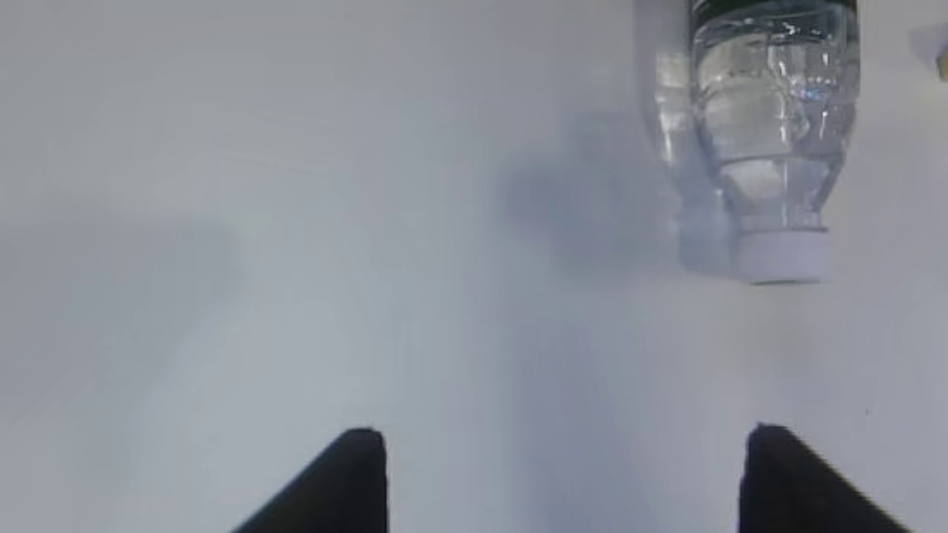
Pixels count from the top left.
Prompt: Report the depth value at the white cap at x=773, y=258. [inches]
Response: The white cap at x=773, y=258 is at a depth of 12.1 in.

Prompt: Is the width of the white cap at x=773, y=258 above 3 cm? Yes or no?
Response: No.

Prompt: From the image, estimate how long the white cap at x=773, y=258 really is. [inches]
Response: From one end to the other, the white cap at x=773, y=258 is roughly 1.3 in.

